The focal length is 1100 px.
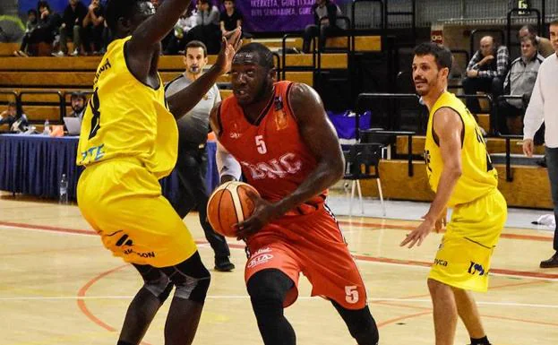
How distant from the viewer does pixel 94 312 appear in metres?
7.82

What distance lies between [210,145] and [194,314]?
8.84 meters

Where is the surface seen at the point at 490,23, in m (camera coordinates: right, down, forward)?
(3.61, -2.54, 18.80)

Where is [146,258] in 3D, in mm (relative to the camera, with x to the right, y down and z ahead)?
(-637, 413, 5285)

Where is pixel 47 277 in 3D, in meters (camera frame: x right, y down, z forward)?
(-2.00, 0.90, 9.48)

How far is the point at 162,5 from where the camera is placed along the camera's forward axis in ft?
16.8

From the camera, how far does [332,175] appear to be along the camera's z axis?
5.29 metres

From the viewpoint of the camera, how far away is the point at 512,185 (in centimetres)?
1474

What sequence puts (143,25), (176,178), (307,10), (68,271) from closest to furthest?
(143,25)
(68,271)
(176,178)
(307,10)

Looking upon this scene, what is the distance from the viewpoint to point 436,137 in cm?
598

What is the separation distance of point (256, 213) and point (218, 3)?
1738 centimetres

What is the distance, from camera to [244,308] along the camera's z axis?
7.91 meters

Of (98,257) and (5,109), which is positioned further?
(5,109)

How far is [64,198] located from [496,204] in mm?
10856

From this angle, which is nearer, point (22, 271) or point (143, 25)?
point (143, 25)

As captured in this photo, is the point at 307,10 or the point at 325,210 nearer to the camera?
the point at 325,210

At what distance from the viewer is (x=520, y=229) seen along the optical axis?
12.7 meters

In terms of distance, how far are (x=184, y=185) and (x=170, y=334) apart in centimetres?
436

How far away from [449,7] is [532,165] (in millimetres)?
5246

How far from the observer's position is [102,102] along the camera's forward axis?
5340 mm

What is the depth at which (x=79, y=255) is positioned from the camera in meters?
10.8

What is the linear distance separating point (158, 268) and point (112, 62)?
106 centimetres

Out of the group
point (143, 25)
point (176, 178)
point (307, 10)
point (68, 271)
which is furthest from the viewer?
point (307, 10)
